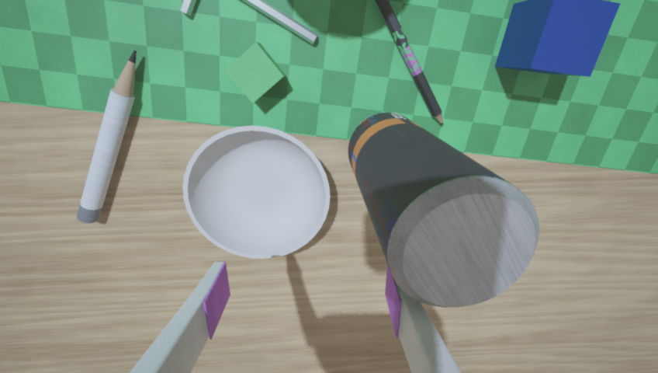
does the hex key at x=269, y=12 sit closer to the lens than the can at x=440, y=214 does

No.

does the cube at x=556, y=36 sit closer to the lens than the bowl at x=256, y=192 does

Yes.

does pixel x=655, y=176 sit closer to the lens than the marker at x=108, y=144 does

No.

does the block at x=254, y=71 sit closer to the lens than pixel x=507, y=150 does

Yes.

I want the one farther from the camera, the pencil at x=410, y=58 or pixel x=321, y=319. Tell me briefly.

Comparing pixel x=321, y=319 and the pencil at x=410, y=58, the more distant object is pixel x=321, y=319.

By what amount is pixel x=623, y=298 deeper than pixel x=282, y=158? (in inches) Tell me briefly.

Relative to pixel x=282, y=158, pixel x=623, y=298 is further back by 3.0 inches.

